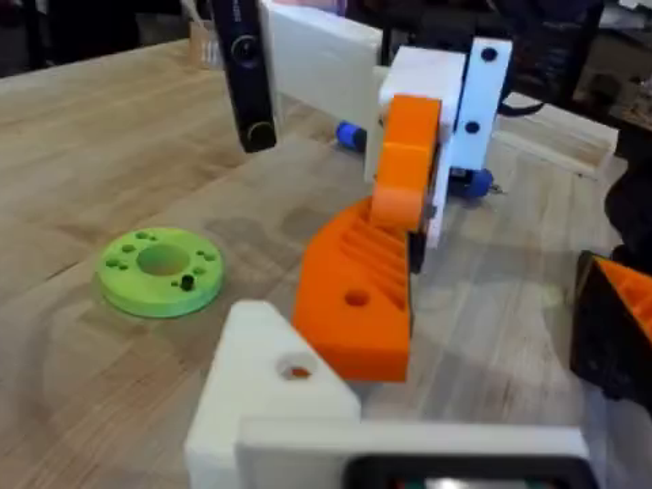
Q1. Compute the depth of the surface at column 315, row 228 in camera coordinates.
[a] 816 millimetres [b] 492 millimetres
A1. b

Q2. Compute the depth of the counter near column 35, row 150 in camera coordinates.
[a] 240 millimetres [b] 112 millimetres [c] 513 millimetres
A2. c

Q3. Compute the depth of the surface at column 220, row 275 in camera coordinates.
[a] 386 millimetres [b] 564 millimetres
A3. a

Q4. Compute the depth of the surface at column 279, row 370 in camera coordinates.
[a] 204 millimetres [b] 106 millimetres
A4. b

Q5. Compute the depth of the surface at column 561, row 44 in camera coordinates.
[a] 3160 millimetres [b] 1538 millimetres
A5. b

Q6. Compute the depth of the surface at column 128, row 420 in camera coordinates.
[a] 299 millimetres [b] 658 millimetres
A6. a

